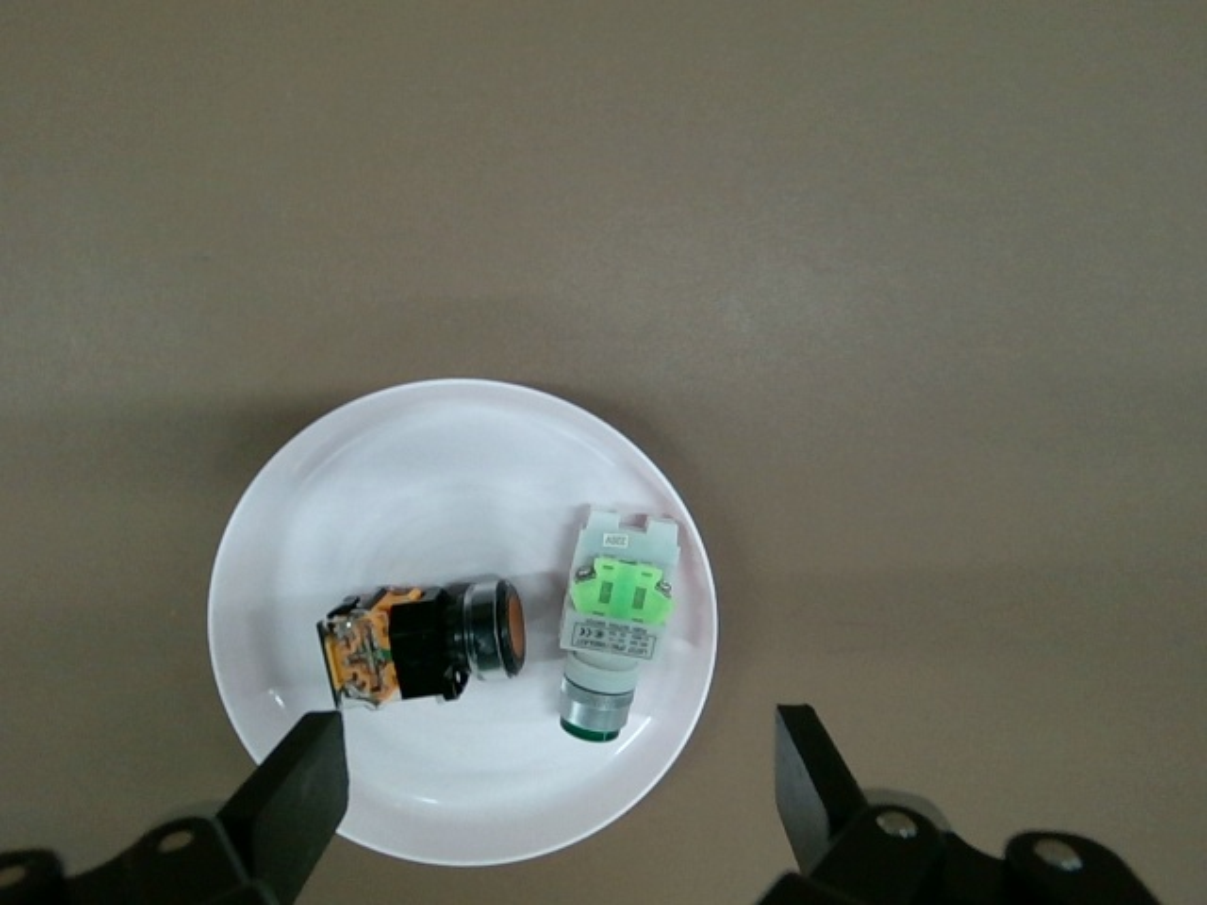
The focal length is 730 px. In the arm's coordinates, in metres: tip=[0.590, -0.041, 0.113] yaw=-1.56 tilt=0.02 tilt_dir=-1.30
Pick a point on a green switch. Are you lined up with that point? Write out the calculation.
Green switch: pixel (617, 619)
Where the gripper would land: (568, 598)
Offset right in the image ≈ 0.017 m
Offset up in the image ≈ -0.007 m
Image right, in the arm's axes = (cos(yaw), sin(yaw)) = (cos(-1.56), sin(-1.56)) = (0.011, -1.000)
Image up, in the arm's axes = (-sin(yaw), cos(yaw)) = (1.000, 0.011)
Move = offset right · image right + offset up · image up = 0.017 · (0.011, -1.000) + (-0.007) · (1.000, 0.011) = (-0.007, -0.017) m
New position = tip + move = (0.590, -0.041) + (-0.007, -0.017) = (0.583, -0.058) m
Distance to move = √((-0.007)² + (-0.017)²) = 0.018 m
Lined up (within 0.02 m)? 0.018 < 0.02, so yes
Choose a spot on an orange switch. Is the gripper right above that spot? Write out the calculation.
Orange switch: pixel (417, 643)
Where the gripper would land: (568, 598)
Offset right in the image ≈ -0.052 m
Offset up in the image ≈ -0.013 m
Image right, in the arm's axes = (cos(yaw), sin(yaw)) = (cos(-1.56), sin(-1.56)) = (0.011, -1.000)
Image up, in the arm's axes = (-sin(yaw), cos(yaw)) = (1.000, 0.011)
Move = offset right · image right + offset up · image up = -0.052 · (0.011, -1.000) + (-0.013) · (1.000, 0.011) = (-0.014, 0.052) m
New position = tip + move = (0.590, -0.041) + (-0.014, 0.052) = (0.576, 0.011) m
Distance to move = √((-0.014)² + 0.052²) = 0.054 m
Lined up (within 0.02 m)? 0.054 ≥ 0.02, so no
